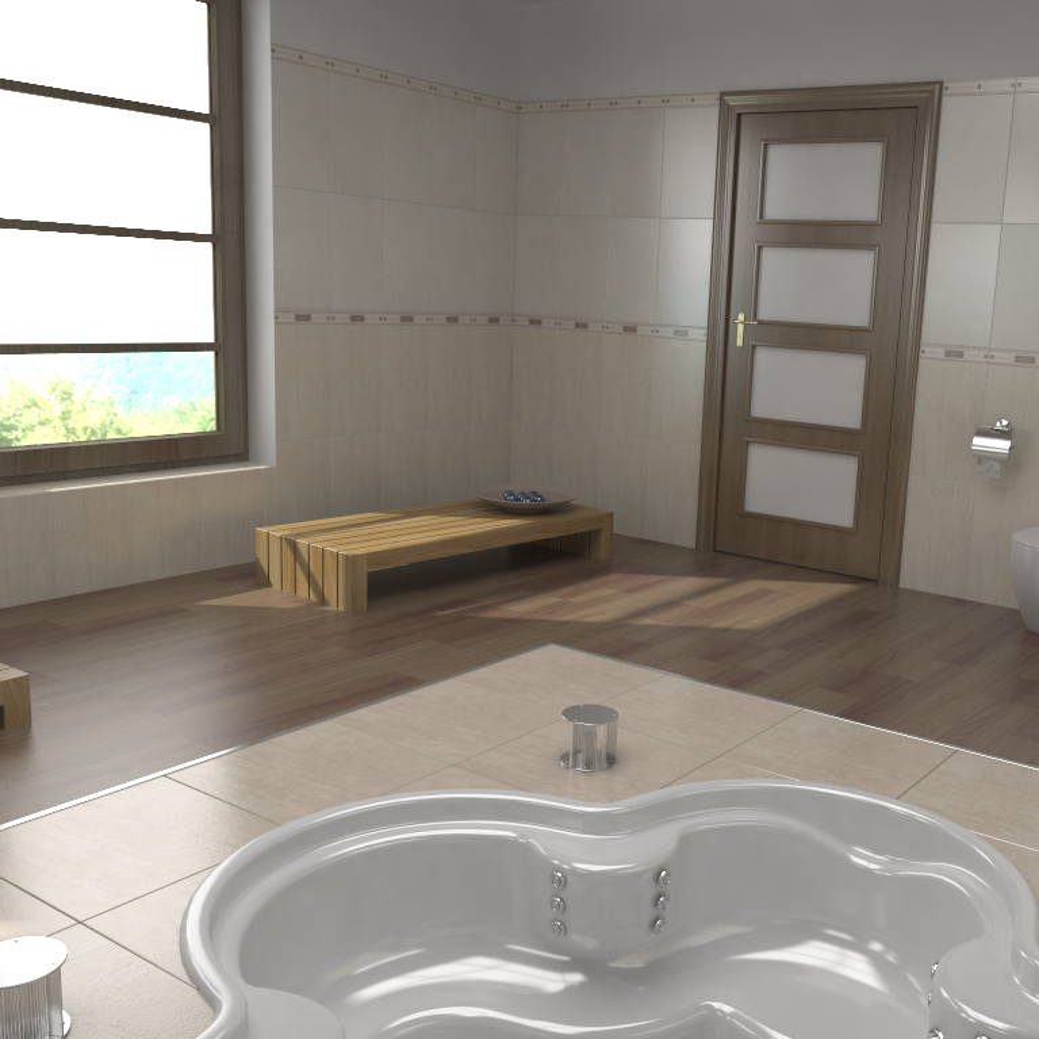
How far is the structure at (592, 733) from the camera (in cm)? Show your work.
Edge pixels: (589, 704), (589, 771)
True size ~ 17.7 cm
Size in the image = 771 - 704 = 67 px
Focal length ~ 1200 px
Depth = focal length * true size / size in the image = 1200 * 17.7 / 67 = 317.0 cm
